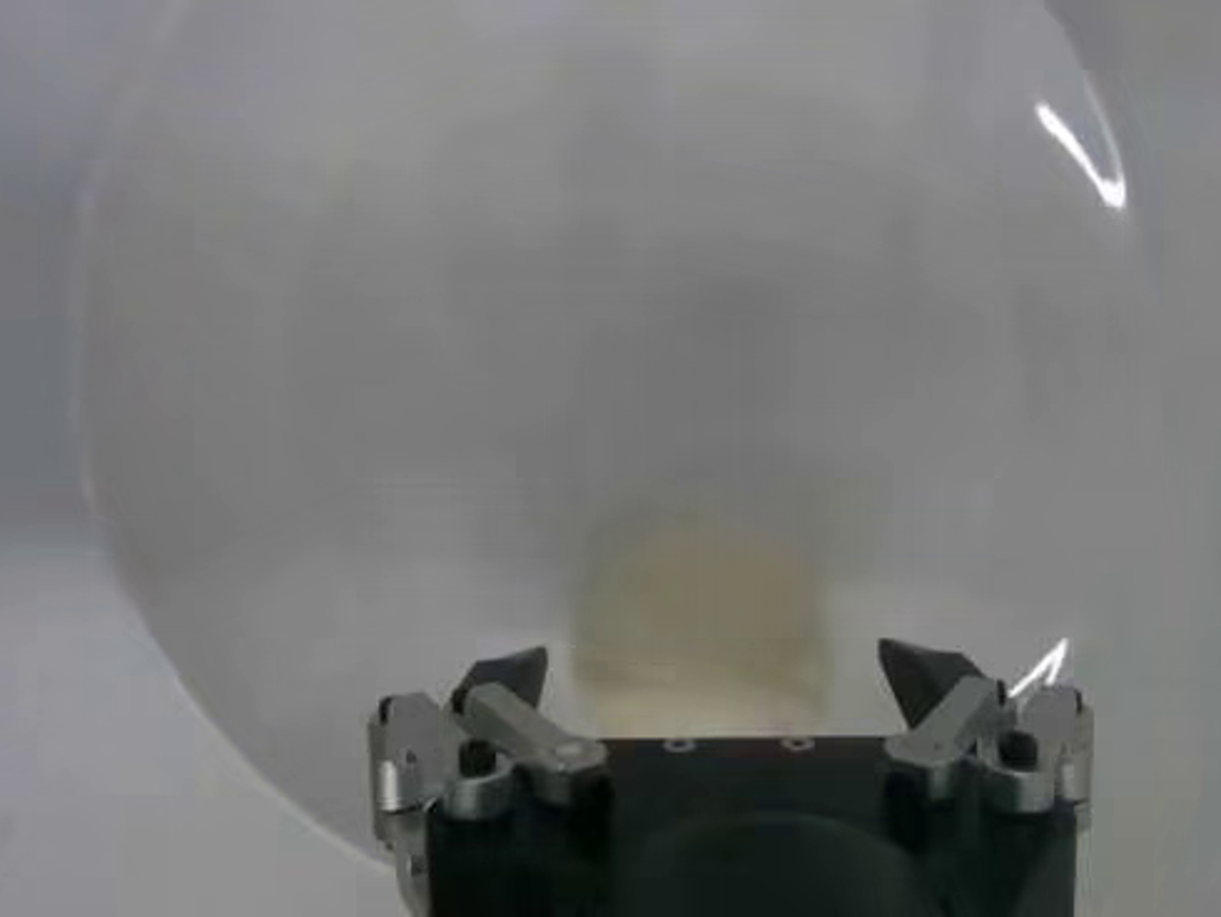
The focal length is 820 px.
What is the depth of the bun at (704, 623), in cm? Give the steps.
Actual span ≈ 8.0 cm
Opposite edges: (573, 628), (822, 619)
Span in the image = √((822 − 573)² + (628 − 619)²) = 249 px
Distance from the camera = focal length × actual span / span in the image = 820 × 8.0 / 249 = 26.3 cm
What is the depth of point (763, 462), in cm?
25.8
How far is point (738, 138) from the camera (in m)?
0.25
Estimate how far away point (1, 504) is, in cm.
20.7
